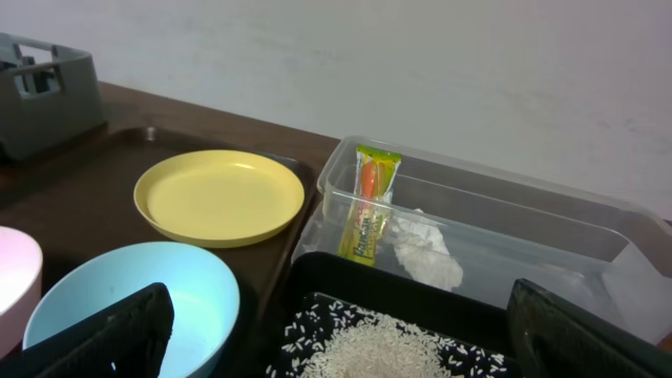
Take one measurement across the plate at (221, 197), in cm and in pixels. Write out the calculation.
Real size ~ 17.9 cm
Edges: (134, 198), (302, 198)
Size in the image = 302 - 134 = 168 px
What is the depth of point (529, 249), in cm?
33.5
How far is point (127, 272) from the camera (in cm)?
24.9
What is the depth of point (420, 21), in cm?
50.4
